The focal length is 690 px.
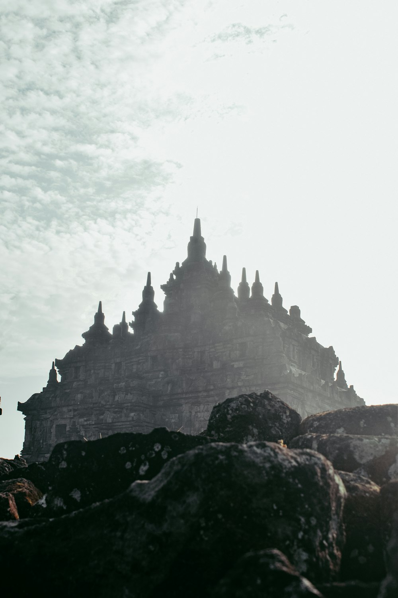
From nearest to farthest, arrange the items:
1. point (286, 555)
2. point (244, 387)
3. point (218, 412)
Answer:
point (286, 555) → point (218, 412) → point (244, 387)

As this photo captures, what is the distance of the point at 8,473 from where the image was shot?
7590 millimetres

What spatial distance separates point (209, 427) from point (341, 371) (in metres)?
41.8

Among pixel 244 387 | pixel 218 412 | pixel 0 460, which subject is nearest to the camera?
pixel 218 412

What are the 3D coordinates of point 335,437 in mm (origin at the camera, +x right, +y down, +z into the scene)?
(1095, 1114, 5516)

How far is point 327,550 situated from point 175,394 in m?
33.7

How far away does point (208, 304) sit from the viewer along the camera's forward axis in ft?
137

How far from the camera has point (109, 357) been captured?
43.3 m

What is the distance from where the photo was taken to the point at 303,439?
5805 millimetres

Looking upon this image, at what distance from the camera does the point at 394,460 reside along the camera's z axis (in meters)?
5.16

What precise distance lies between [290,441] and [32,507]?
2.30 meters

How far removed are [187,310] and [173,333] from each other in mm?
2403

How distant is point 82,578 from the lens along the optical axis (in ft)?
12.5

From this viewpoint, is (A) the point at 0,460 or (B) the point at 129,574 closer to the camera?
(B) the point at 129,574

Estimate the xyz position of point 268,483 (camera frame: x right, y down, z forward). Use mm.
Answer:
(393, 1047, 3906)

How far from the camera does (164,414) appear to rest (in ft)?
123

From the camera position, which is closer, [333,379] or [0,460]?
[0,460]

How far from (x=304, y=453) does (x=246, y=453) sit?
41 cm

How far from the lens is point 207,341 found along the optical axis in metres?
37.8

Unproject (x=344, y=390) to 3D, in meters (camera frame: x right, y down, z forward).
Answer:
(8.87, 5.61, 41.97)

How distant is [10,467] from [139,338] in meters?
33.9

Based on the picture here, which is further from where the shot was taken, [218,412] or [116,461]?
[218,412]

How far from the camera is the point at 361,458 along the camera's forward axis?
17.3 feet
